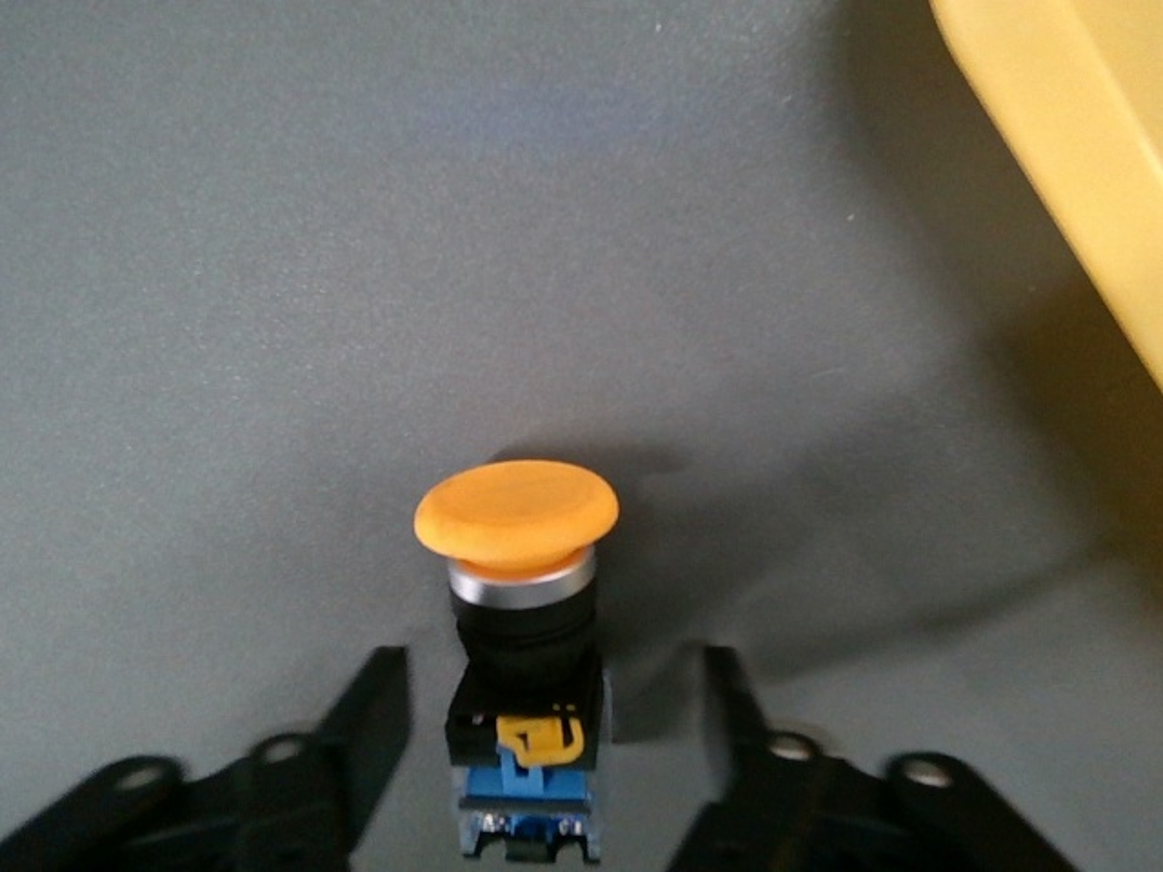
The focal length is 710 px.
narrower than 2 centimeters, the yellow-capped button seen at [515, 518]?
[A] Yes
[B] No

[B] No

